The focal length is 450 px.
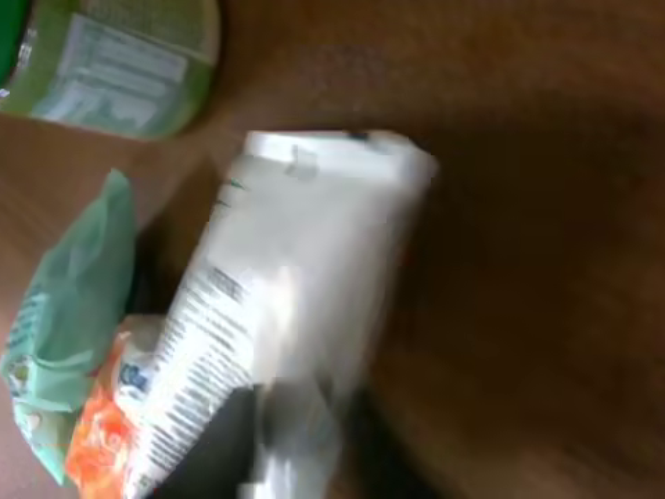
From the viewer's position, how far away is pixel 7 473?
10.41 inches

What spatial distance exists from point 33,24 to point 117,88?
2.7 cm

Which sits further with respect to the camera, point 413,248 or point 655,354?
point 413,248

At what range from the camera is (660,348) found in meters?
0.089

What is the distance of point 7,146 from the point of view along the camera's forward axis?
261mm

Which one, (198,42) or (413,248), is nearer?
(413,248)

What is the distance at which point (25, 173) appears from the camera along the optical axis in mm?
245

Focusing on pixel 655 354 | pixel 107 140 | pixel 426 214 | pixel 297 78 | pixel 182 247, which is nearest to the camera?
pixel 655 354

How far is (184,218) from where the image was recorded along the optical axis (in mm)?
165

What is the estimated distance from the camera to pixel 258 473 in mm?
98

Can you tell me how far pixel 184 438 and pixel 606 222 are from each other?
110 mm

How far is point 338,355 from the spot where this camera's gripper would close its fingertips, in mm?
15

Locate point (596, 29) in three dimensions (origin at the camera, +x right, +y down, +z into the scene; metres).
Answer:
(0.053, -0.044, 0.094)

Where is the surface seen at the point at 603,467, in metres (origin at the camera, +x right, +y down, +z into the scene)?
(0.054, 0.044, 0.094)

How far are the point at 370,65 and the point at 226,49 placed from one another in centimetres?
5.9

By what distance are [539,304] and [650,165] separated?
3.3 cm

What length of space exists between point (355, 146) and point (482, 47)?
1.54 inches

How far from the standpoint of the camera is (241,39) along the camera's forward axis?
0.487 ft

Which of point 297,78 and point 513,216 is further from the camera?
point 297,78

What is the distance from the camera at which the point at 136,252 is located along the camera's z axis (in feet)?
0.599

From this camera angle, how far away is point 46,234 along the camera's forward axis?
231 mm

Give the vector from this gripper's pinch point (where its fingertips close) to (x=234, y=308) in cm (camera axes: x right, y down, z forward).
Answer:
(-1.5, -2.0, 1.3)

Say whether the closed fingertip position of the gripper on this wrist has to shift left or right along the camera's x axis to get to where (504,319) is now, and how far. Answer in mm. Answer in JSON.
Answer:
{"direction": "right", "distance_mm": 46}

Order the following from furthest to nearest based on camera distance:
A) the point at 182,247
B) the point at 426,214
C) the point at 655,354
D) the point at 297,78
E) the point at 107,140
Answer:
the point at 107,140, the point at 182,247, the point at 297,78, the point at 426,214, the point at 655,354

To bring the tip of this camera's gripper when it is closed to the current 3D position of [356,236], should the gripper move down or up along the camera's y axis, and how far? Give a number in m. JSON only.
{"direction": "up", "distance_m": 0.037}

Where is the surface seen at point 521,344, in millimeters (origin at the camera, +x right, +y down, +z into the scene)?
(41, 21, 101)

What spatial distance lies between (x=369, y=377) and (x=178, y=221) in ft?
0.307
